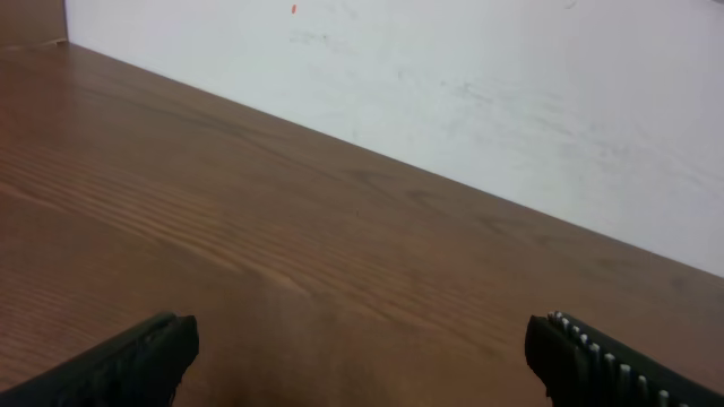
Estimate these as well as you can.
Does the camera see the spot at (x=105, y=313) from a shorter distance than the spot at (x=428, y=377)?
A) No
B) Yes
B)
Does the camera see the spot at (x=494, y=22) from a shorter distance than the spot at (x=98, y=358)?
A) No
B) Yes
A)
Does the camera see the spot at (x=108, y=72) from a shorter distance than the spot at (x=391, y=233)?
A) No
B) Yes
A)
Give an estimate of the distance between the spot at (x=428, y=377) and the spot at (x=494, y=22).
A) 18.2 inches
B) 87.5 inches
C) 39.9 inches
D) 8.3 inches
A)
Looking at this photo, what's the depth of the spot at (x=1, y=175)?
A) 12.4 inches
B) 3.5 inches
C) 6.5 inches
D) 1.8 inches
A)
